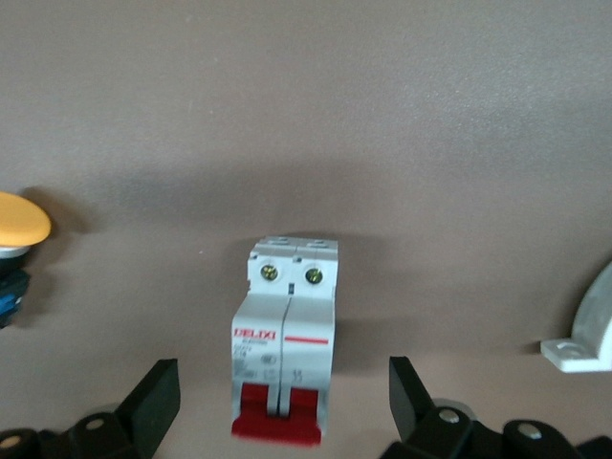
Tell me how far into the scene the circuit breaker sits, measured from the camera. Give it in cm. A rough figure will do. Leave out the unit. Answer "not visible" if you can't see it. 13
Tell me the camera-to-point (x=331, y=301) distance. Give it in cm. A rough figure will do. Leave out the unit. 14
